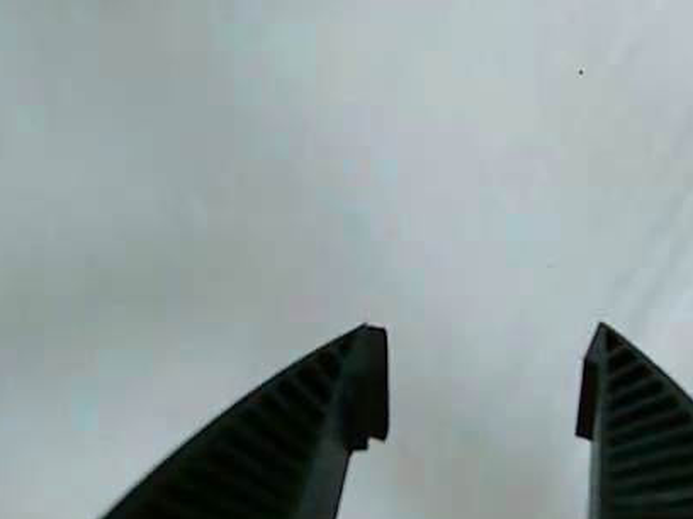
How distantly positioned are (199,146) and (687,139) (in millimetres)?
155

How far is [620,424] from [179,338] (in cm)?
19.6

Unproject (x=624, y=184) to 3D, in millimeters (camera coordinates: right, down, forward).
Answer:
(87, -24, 233)

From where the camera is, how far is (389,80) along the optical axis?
0.784 ft

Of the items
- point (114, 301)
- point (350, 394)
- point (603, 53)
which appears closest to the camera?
point (350, 394)

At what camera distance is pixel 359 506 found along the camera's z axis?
0.280m

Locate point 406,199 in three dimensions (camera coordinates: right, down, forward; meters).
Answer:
(0.019, -0.020, 0.247)

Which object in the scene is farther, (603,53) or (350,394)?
(603,53)

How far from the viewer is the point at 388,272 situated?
10.02 inches

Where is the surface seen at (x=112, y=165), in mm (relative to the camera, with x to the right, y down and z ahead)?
(-77, -31, 263)

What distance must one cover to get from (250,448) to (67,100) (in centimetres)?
19.1

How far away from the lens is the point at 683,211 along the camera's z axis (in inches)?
9.13

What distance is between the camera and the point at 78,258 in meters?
0.274

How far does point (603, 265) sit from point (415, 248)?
6.1cm

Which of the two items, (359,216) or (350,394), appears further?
(359,216)

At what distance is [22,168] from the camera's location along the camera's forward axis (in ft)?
0.882

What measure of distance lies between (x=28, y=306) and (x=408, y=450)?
0.467 feet

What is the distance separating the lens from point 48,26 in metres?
0.255

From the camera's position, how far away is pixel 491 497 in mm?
269

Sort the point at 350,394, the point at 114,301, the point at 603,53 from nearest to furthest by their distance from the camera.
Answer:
the point at 350,394
the point at 603,53
the point at 114,301

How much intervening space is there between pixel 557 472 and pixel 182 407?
0.439 ft

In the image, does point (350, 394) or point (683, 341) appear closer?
point (350, 394)

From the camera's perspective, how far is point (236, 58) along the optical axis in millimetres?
246
